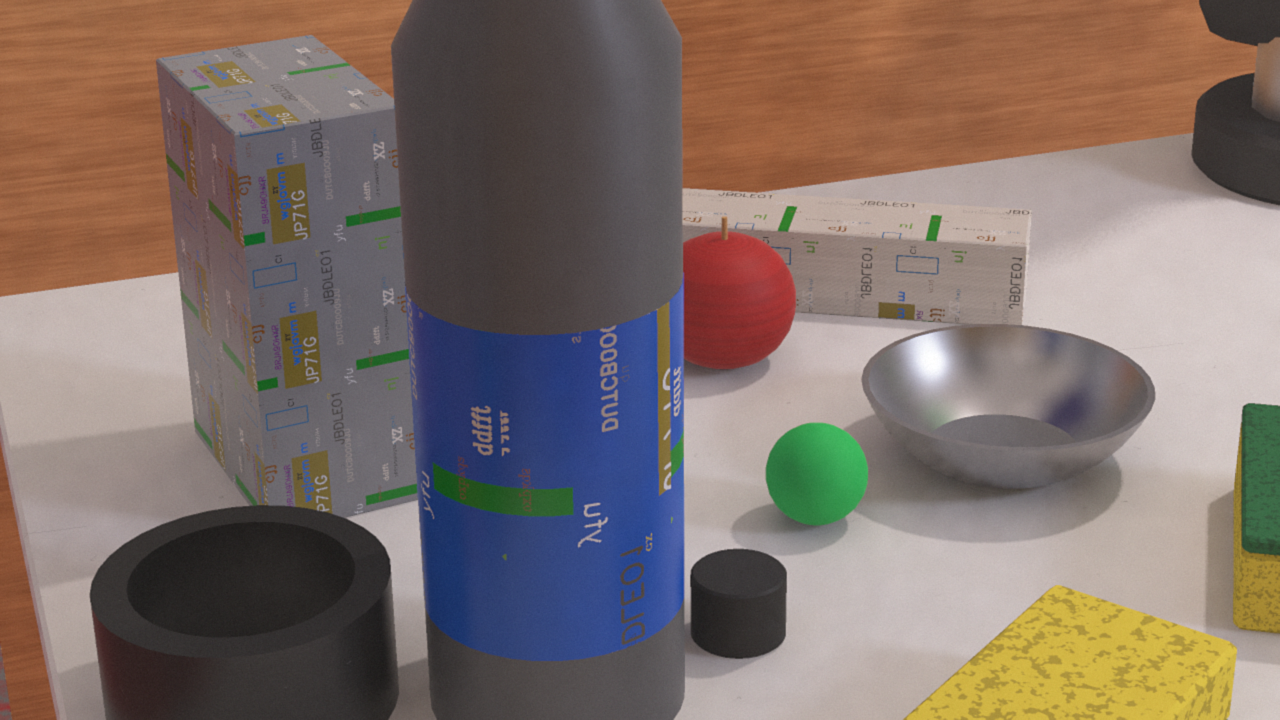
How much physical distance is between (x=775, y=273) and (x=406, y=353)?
0.189 meters

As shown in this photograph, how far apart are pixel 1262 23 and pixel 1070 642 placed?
21.39 inches

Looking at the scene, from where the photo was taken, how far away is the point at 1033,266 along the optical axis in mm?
1131

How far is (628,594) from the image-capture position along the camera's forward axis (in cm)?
74.0

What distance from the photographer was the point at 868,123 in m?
1.482

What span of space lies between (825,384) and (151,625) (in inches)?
14.39

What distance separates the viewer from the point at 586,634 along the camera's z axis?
73.9cm

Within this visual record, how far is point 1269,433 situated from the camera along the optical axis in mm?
883

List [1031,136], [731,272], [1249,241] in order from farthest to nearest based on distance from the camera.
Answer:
[1031,136] → [1249,241] → [731,272]

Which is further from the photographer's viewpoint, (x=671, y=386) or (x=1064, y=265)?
(x=1064, y=265)

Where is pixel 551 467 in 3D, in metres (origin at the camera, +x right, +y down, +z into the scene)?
(-0.027, 0.033, 0.711)

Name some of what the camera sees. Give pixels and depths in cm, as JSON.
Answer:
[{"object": "ball", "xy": [816, 473], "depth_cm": 87.7}, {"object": "cylinder", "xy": [738, 603], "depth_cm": 80.4}]

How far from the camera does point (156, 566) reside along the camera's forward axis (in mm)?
796

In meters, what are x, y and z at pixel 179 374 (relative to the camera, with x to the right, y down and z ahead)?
(-0.205, 0.006, 1.032)

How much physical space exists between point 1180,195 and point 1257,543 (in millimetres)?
437

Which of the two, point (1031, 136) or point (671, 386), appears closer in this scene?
point (671, 386)

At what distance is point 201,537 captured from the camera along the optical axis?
80.7 cm

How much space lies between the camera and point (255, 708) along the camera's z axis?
740 millimetres
